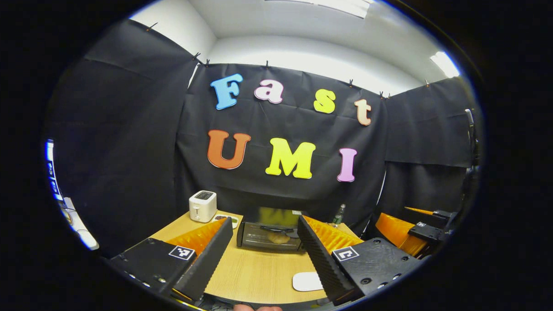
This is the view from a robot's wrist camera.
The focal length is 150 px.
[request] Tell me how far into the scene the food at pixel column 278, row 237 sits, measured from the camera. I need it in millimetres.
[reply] 505 millimetres
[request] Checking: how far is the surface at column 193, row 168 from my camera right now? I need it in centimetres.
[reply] 90 centimetres
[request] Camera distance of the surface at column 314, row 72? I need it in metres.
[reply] 1.09 metres
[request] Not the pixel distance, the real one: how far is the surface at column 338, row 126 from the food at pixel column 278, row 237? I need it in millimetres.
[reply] 957 millimetres
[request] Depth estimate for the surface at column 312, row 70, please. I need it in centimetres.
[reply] 109 centimetres
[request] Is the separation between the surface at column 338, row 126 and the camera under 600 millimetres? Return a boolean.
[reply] false
